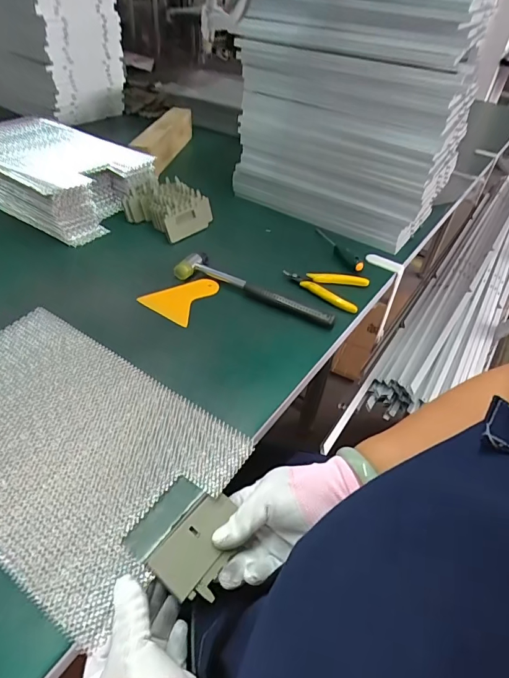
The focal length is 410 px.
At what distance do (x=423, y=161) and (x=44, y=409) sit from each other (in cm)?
58.4

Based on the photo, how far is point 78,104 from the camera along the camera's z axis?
0.995 m

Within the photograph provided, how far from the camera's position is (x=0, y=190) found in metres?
0.671

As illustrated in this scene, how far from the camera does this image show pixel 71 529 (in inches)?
13.22

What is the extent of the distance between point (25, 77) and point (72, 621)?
1.340 metres

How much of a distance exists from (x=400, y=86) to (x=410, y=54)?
39 millimetres

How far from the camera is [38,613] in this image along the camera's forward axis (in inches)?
11.73

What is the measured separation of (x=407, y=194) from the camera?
2.036 ft

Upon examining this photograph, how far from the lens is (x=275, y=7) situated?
724 mm

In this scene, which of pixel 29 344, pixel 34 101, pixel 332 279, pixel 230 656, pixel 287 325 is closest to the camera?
pixel 230 656

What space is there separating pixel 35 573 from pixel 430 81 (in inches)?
27.45

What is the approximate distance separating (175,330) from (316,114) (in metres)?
0.412

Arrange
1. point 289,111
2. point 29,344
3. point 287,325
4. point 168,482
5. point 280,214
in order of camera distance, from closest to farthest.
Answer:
point 168,482, point 29,344, point 287,325, point 289,111, point 280,214

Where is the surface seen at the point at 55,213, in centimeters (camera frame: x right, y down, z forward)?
(-29.4, -18.6, 60.5)

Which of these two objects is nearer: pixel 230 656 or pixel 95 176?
pixel 230 656

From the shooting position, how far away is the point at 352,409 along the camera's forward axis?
0.630m

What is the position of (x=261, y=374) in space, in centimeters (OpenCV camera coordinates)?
(0.9, 4.5, 51.2)

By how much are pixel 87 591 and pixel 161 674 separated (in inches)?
3.62

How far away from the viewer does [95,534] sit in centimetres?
33.5

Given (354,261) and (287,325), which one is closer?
(287,325)

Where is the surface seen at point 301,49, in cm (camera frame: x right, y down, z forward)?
(7.2, -43.9, 62.1)

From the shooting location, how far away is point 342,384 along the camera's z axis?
1299 mm
